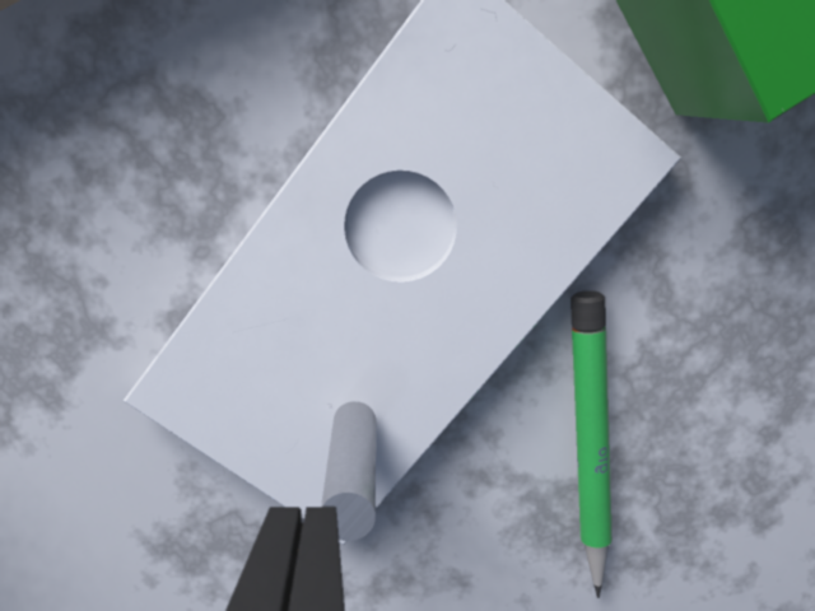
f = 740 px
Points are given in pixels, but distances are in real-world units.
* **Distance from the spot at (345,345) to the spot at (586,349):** 0.06 m
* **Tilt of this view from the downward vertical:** 16°
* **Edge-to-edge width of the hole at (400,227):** 0.03 m
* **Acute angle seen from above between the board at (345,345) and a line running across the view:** 52°
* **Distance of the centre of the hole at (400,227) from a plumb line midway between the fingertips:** 0.02 m
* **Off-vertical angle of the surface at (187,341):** 90°
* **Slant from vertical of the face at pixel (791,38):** 90°
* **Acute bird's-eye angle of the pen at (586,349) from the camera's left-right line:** 84°
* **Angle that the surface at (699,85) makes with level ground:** 90°
